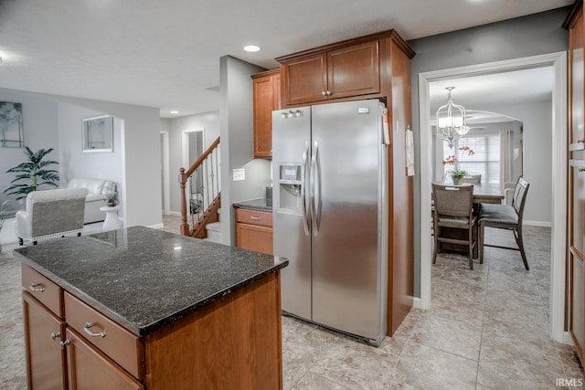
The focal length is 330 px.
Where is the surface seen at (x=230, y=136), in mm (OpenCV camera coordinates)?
(-618, -586, 3332)

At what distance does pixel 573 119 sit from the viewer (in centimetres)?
216

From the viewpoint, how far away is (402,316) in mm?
2742

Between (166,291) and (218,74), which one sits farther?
(218,74)

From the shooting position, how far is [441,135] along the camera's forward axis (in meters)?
5.86

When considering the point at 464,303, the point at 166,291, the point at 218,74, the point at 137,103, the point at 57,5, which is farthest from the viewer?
the point at 137,103

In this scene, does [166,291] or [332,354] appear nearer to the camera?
[166,291]

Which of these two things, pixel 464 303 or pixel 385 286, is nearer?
pixel 385 286

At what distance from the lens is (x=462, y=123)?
513 centimetres

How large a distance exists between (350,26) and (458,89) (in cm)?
353

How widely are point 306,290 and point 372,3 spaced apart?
2145 mm

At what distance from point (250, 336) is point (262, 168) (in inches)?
104

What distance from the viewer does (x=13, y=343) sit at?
248 cm

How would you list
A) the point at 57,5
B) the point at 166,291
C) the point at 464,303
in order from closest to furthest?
the point at 166,291 < the point at 57,5 < the point at 464,303

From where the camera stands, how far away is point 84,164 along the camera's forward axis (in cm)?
745

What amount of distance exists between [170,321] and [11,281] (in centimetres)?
399

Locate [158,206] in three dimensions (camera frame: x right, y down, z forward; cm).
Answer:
(-266, 24, 661)

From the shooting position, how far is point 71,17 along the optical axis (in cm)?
242

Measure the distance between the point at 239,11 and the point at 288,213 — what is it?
153 centimetres

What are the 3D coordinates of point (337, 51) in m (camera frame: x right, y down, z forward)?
(0.36, -1.13, 2.62)

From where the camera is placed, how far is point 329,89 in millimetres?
2672

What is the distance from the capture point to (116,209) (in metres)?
6.06

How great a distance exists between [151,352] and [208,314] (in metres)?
0.22
